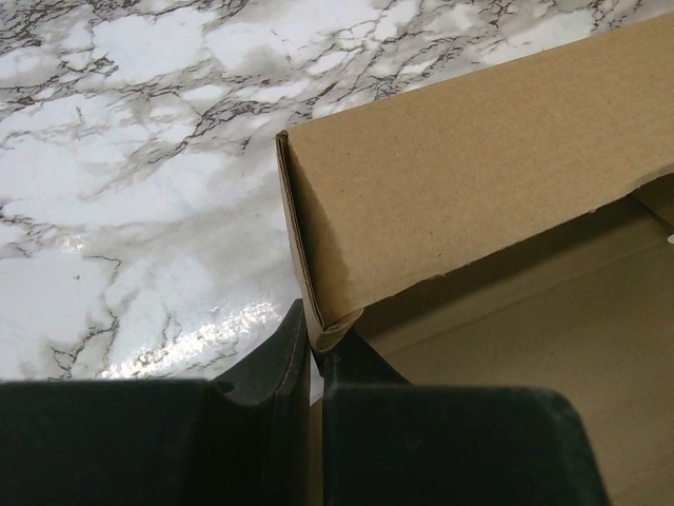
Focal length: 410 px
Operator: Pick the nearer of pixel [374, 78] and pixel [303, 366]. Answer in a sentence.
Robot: It's pixel [303, 366].
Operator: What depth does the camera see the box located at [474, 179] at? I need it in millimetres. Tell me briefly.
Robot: Somewhere near 94 mm.
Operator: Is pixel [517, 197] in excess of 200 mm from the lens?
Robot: no
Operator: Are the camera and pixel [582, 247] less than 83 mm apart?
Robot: no
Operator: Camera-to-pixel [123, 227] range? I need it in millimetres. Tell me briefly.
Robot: Looks like 196 mm.
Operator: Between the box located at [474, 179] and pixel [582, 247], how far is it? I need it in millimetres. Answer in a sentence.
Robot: They're about 136 mm apart.
